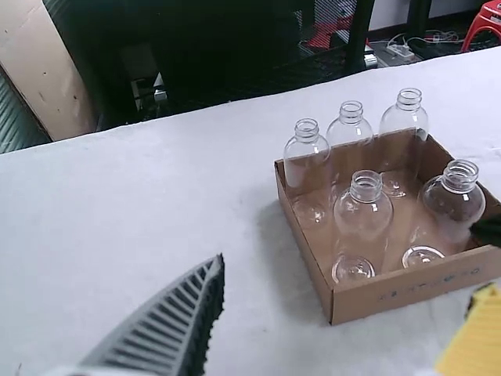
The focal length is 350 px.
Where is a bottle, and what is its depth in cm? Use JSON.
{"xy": [405, 117], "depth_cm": 31.0}
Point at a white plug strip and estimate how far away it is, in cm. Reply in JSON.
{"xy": [402, 51], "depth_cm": 218.3}
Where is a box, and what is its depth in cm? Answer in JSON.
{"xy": [397, 287], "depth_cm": 25.7}
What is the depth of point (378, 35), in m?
2.368
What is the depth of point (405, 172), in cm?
37.2
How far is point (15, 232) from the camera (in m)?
0.392
